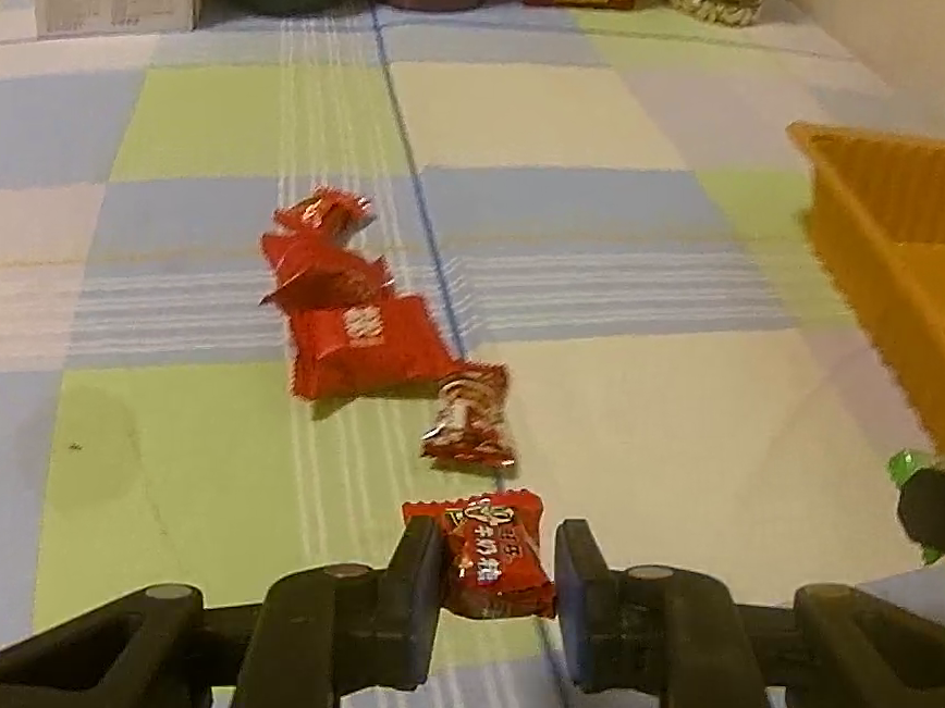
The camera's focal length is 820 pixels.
If the image is covered over from the top downward, is the larger red packet seen at column 367, row 347 hidden before the red wrapped candy seen at column 498, row 554?
yes

Would you need to subtract from the tray seen at column 906, row 216's x-coordinate to reach the centre's x?
yes

